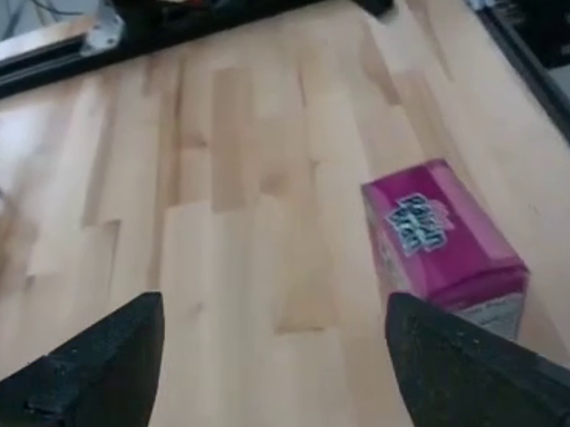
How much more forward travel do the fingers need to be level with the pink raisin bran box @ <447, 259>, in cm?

Around 8.2cm forward.

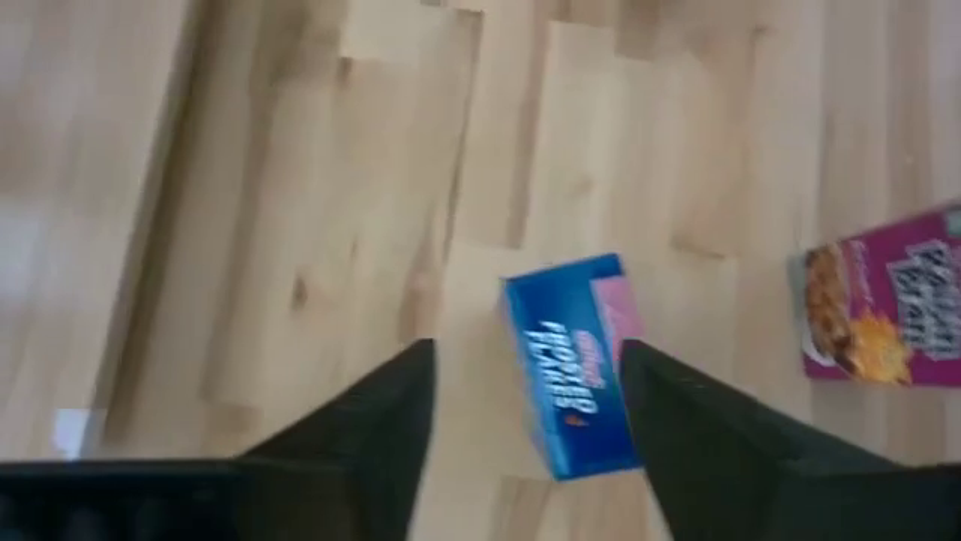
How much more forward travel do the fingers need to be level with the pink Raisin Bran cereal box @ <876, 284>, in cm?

Around 11.8cm forward.

